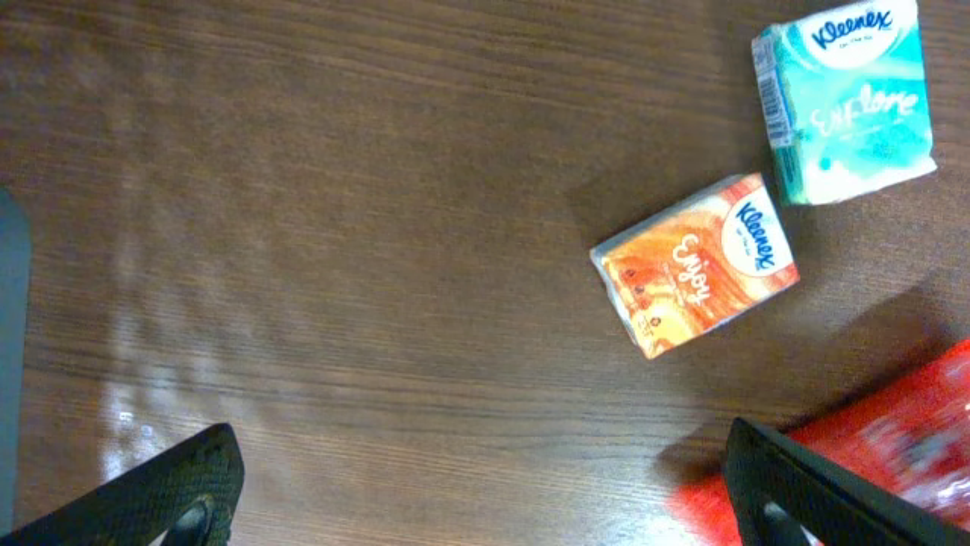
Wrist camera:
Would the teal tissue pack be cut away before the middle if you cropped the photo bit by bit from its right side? Yes
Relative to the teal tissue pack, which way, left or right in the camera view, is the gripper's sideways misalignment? Left
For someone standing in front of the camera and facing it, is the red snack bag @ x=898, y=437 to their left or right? Left
